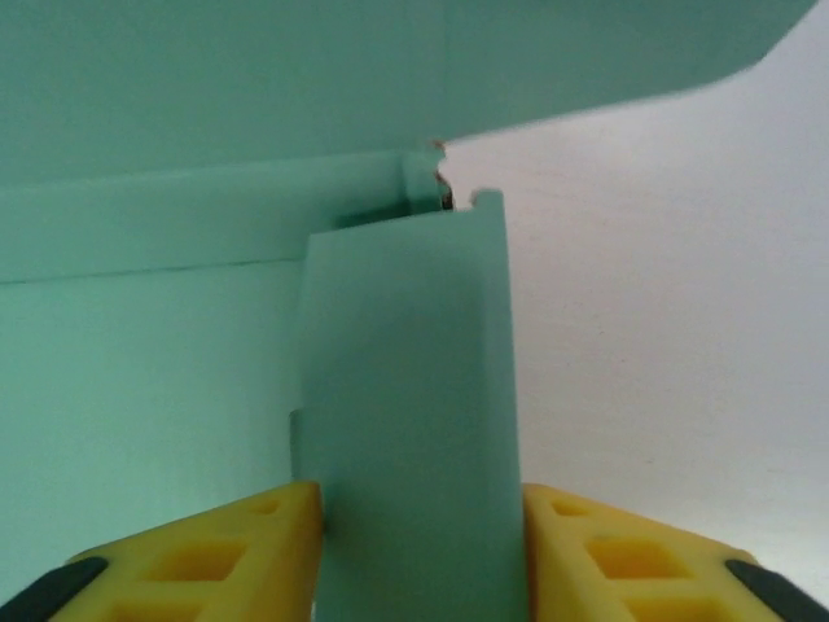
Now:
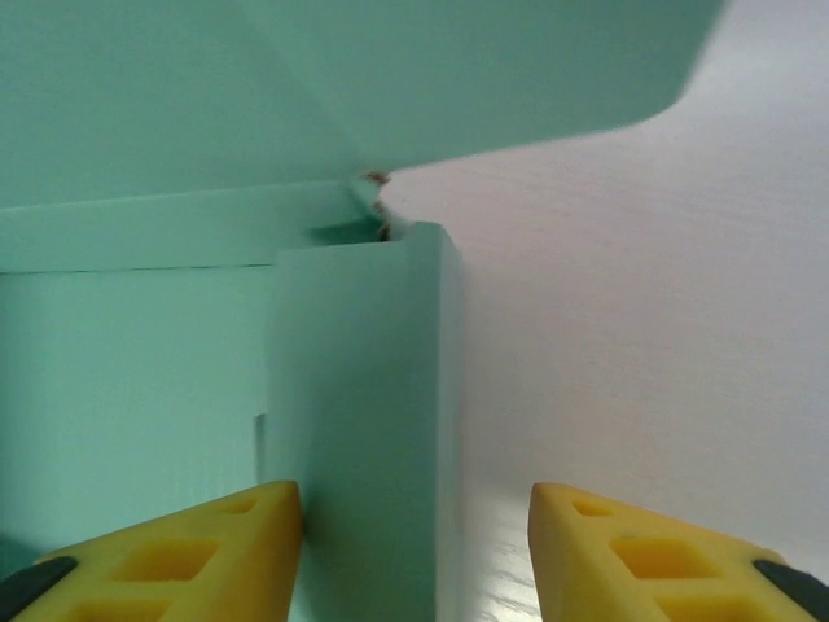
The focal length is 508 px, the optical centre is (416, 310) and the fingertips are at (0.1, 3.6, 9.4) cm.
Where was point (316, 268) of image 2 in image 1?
[361, 247]
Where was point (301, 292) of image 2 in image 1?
[343, 273]
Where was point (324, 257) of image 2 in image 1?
[372, 233]
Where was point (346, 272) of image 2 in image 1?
[395, 248]
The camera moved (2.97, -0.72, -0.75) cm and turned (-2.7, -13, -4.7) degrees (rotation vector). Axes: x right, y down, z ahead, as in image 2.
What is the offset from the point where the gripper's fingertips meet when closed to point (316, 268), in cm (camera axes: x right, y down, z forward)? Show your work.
In image 1: (361, 247)
Lens distortion: small
With the camera's turn undone = (361, 247) rotated by (2.7, 13, 4.7) degrees = (483, 223)
Disparity in x = 483 - 316 = 167 px
Pixels from centre = 483 - 416 = 67 px
Depth = (focal length · move right - pixels from centre · move ahead) / disparity = (508 · 2.97 - 67 · (-0.75)) / 167 = (1508.76 - (-50.25)) / 167 = 1559.01 / 167 = 9.3 cm
Right of the camera = (x - centre x) · depth / focal length = (316 - 416) · 9.3 / 508 = -1.8 cm
Down from the camera = (y - centre y) · depth / focal length = (268 - 310) · 9.3 / 508 = -0.8 cm
From the fingertips = (right, down, depth) - fingertips = (-1.8, -0.8, 9.3) - (0.1, 3.6, 9.4) = (-1.9, -4.4, -0.1) cm
Between the fingers? no
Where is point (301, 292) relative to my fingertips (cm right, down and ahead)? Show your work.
In image 1: (343, 273)
Lens distortion: small
With the camera's turn undone = (343, 273) rotated by (2.7, 13, 4.7) degrees = (463, 248)
Disparity in x = 463 - 301 = 162 px
Pixels from centre = 463 - 416 = 47 px
Depth = (focal length · move right - pixels from centre · move ahead) / disparity = (508 · 2.97 - 47 · (-0.75)) / 162 = (1508.76 - (-35.25)) / 162 = 1544.01 / 162 = 9.5 cm
Right of the camera = (x - centre x) · depth / focal length = (301 - 416) · 9.5 / 508 = -2.2 cm
Down from the camera = (y - centre y) · depth / focal length = (292 - 310) · 9.5 / 508 = -0.3 cm
From the fingertips = (right, down, depth) - fingertips = (-2.2, -0.3, 9.5) - (0.1, 3.6, 9.4) = (-2.3, -3.9, 0.1) cm
Between the fingers? no
